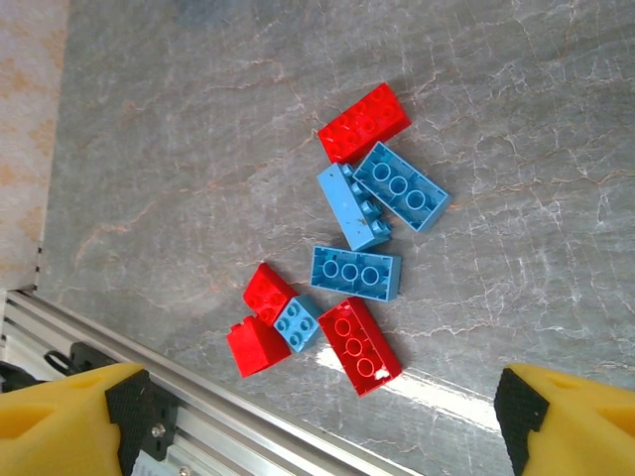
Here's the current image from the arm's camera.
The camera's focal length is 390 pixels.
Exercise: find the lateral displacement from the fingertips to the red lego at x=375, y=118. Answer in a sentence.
Seen from the wrist camera, the red lego at x=375, y=118 is offset from the fingertips by 1.5 in to the right.

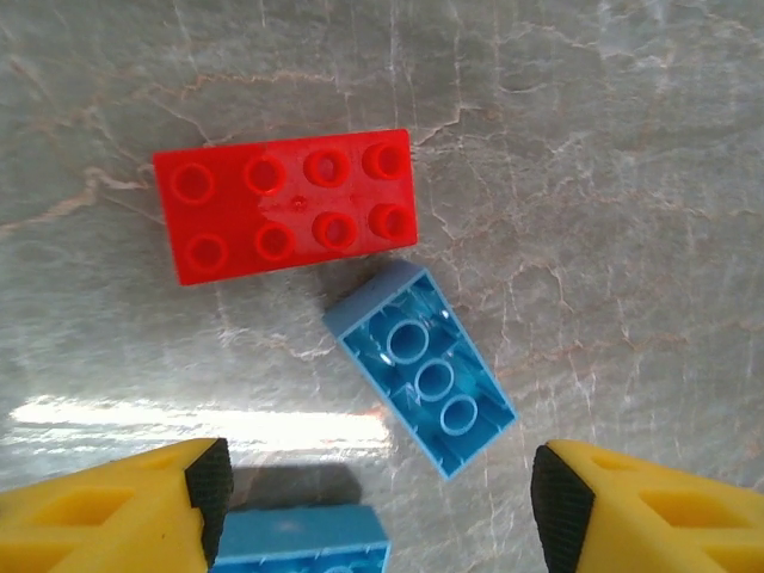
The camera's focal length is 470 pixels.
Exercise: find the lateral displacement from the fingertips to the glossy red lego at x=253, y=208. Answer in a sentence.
Seen from the wrist camera, the glossy red lego at x=253, y=208 is offset from the fingertips by 1.2 in to the left.

